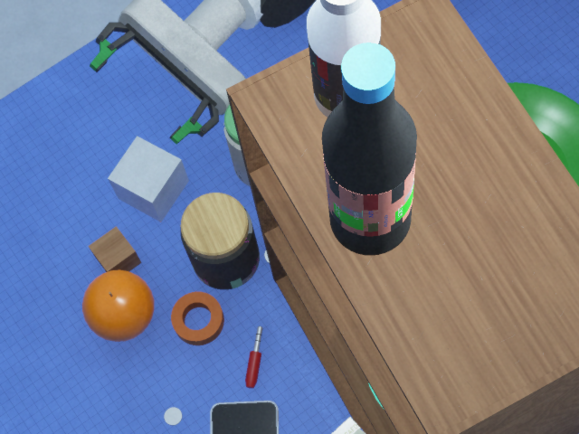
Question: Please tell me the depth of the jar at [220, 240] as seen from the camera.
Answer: 4.1 feet

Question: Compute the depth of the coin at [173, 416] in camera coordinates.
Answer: 4.3 feet

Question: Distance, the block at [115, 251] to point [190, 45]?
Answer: 0.8 feet

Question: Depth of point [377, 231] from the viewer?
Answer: 2.7 feet

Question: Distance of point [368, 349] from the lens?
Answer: 3.3 feet

